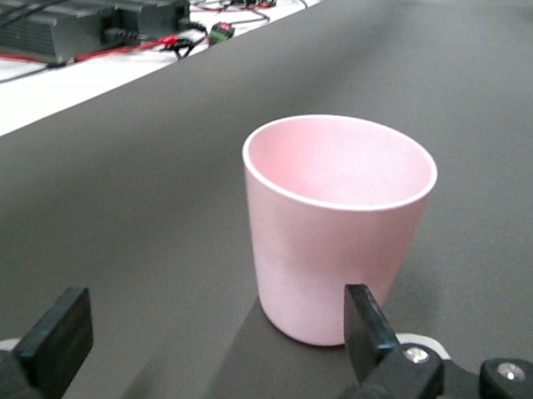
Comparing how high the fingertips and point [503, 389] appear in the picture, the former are higher.
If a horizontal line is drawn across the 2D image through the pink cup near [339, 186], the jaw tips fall below it.
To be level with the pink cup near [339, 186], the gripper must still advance 52 millimetres.
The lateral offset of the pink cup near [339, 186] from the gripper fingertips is 54 millimetres right.
